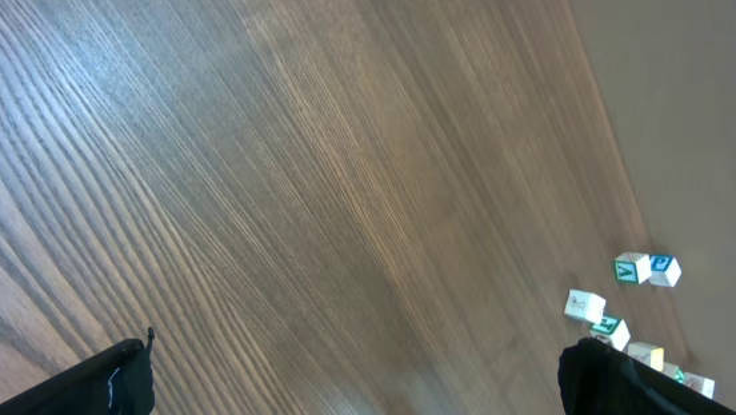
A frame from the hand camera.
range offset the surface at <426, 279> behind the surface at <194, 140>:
10.5 cm
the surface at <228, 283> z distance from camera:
31.4 cm
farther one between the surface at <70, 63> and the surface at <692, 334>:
the surface at <692, 334>
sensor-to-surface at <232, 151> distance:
31.5 cm
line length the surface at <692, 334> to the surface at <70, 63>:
82.4 cm
